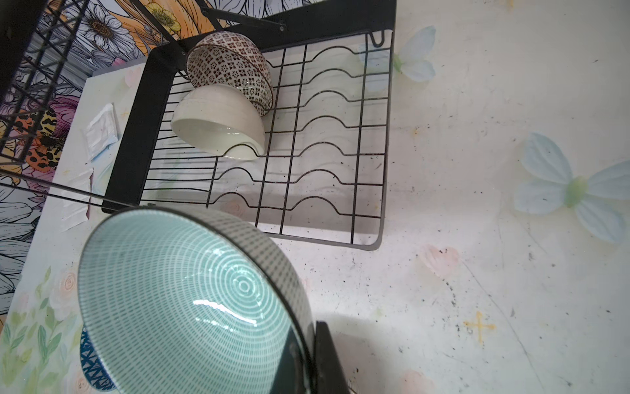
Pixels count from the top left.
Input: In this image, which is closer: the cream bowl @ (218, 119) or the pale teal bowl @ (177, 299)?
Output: the pale teal bowl
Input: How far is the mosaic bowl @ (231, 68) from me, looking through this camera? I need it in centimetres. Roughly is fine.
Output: roughly 27cm
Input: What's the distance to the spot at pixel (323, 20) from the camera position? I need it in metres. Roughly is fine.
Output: roughly 0.30m
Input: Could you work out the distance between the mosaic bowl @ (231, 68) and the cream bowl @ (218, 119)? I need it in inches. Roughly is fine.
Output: roughly 3in
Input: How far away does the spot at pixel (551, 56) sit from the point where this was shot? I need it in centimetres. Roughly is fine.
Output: roughly 25cm
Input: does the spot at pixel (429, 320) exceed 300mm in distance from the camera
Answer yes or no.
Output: no
